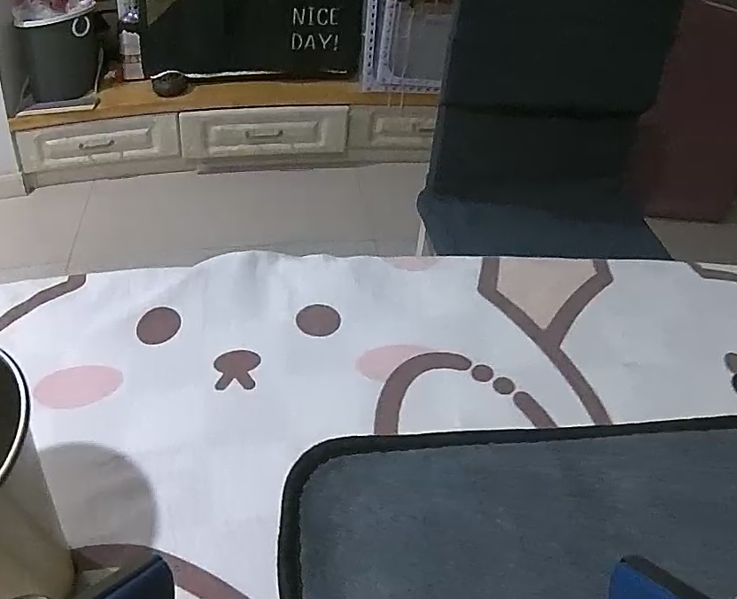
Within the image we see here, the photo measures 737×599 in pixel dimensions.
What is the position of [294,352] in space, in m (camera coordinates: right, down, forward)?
(-0.039, 0.027, 0.346)

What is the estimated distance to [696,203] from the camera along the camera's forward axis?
1936mm

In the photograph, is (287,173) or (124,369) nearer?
(124,369)

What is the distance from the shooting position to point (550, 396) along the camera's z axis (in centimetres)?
33.7

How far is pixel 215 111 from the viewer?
1790mm

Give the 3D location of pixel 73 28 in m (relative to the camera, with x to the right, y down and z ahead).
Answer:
(-0.821, -0.792, 1.634)

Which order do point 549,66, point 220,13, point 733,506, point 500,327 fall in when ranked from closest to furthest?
1. point 733,506
2. point 500,327
3. point 549,66
4. point 220,13

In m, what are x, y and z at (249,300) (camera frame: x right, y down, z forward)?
(-0.067, 0.000, 0.373)

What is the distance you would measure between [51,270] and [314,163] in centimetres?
81.0

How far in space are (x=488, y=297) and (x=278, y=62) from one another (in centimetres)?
162.0

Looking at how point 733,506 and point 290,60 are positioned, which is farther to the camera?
point 290,60

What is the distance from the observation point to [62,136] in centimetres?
176.0

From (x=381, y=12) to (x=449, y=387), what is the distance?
62.26 inches

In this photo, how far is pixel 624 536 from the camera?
266mm

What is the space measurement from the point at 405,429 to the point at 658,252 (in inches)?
33.96

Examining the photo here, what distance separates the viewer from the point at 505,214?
105.2 centimetres

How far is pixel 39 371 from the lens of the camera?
1.064ft

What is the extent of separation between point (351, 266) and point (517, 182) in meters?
0.752

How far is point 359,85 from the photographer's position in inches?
73.40

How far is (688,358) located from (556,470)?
14.0 cm

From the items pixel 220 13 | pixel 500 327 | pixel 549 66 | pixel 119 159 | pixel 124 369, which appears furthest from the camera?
pixel 119 159

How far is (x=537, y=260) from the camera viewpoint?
426mm

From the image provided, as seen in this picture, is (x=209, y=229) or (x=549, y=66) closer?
(x=549, y=66)
